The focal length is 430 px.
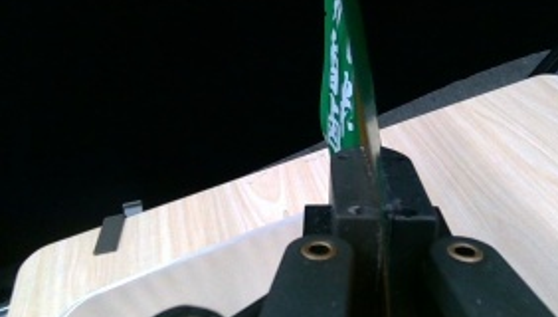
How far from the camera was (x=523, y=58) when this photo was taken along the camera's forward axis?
1136mm

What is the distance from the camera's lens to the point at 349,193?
0.085 m

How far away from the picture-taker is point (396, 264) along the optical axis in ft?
0.244

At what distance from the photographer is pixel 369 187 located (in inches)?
3.40

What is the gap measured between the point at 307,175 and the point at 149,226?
162 millimetres

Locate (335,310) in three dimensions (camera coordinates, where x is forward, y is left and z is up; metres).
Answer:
(0.057, -0.008, -0.020)

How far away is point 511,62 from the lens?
3.687 ft

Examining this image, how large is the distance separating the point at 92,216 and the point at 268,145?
17.60 inches

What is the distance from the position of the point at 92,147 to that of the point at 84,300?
0.740 metres

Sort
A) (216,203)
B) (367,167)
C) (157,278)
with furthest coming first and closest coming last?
(216,203) > (157,278) > (367,167)

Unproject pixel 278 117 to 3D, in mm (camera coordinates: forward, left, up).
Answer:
(1016, 0, 96)

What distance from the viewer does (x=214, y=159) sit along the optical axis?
1047 millimetres

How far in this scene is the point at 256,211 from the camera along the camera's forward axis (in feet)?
1.372

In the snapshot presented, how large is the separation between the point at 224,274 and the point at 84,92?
704 millimetres

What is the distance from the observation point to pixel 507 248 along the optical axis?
32.7 cm

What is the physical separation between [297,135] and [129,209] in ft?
2.045

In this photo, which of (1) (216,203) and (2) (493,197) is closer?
(2) (493,197)

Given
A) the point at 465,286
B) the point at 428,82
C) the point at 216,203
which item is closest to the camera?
the point at 465,286

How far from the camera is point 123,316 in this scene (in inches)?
11.36

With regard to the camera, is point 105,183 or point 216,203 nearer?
point 216,203

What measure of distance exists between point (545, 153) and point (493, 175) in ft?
0.189

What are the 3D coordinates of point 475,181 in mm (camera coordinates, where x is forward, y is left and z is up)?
(383, -183, -21)

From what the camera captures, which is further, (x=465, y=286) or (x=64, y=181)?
(x=64, y=181)
